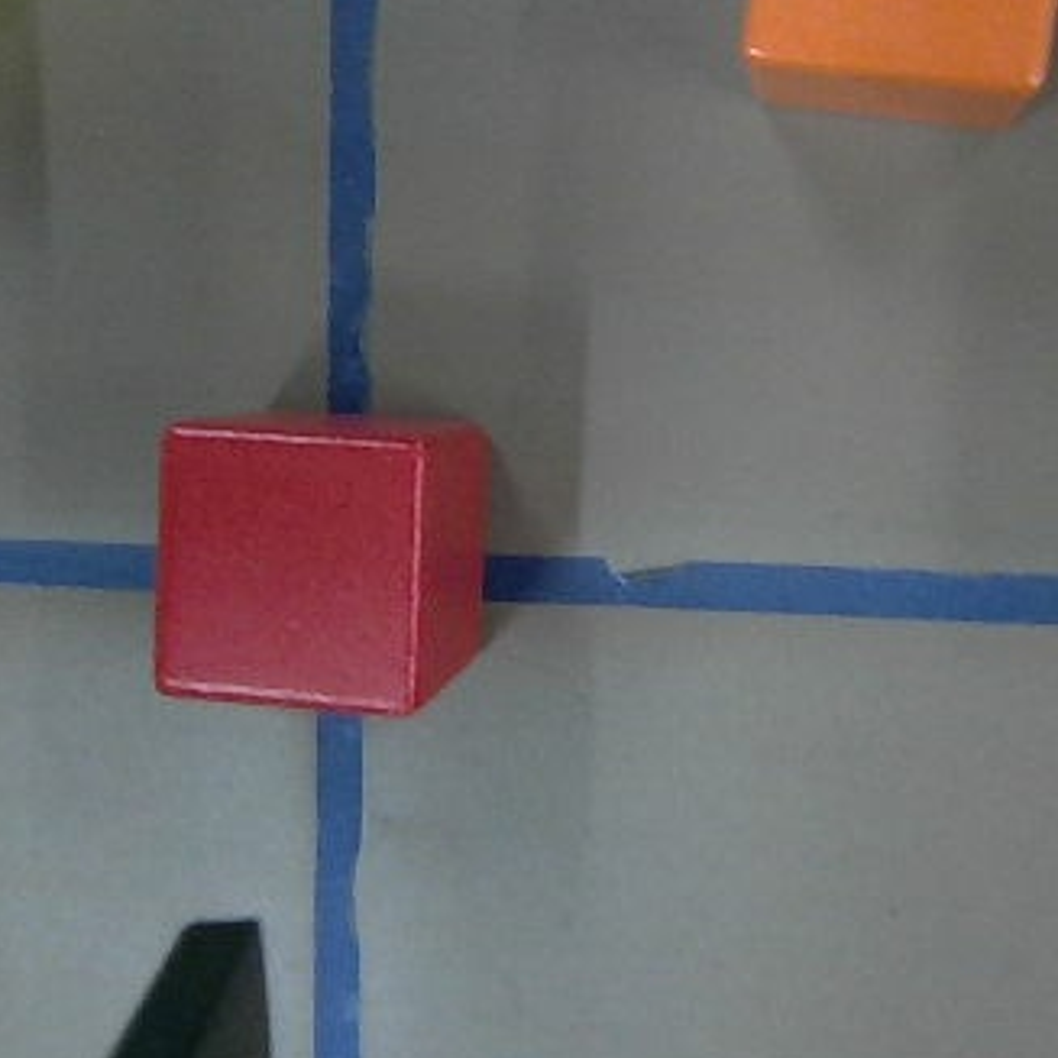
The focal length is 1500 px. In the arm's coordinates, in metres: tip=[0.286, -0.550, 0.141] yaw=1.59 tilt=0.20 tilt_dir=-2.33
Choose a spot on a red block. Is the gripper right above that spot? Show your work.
Red block: pixel (325, 535)
Going straight down, the gripper lands at: (770, 710)
Gap right in the image ≈ -0.074 m
Gap up in the image ≈ 0.039 m
Image right, in the arm's axes = (cos(yaw), sin(yaw)) = (cos(1.59), sin(1.59)) = (-0.019, 1.000)
Image up, in the arm's axes = (-sin(yaw), cos(yaw)) = (-1.000, -0.019)
Move = gap right × image right + gap up × image up = -0.074 × (-0.019, 1.000) + 0.039 × (-1.000, -0.019) = (-0.038, -0.075) m
Goal = tip + move = (0.286, -0.550) + (-0.038, -0.075) = (0.248, -0.625) m
Distance to move = √((-0.038)² + (-0.075)²) = 0.084 m
Lined up (within 0.02 m)? 0.084 ≥ 0.02, so no
